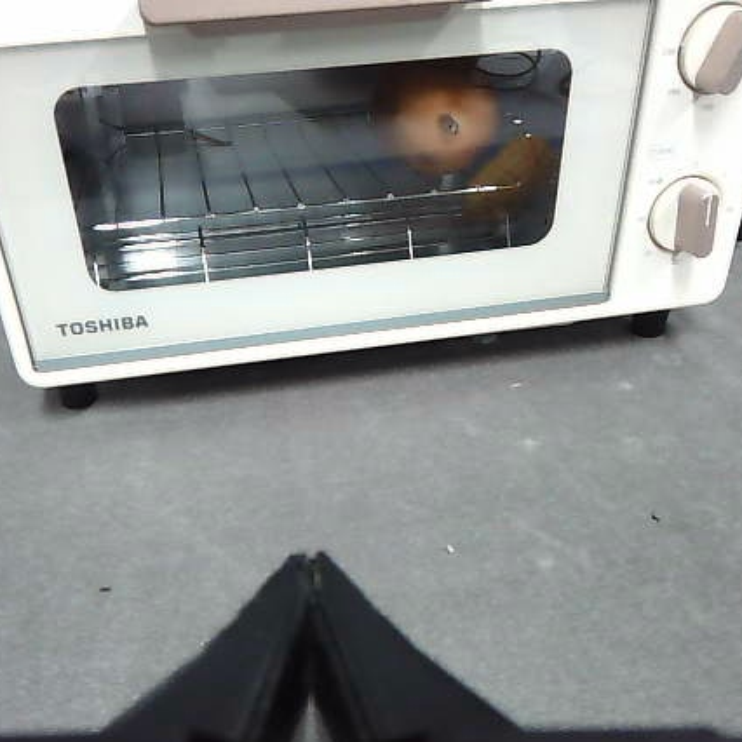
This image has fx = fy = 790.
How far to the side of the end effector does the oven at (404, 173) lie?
4.3 centimetres right
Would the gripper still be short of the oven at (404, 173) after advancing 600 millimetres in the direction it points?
No
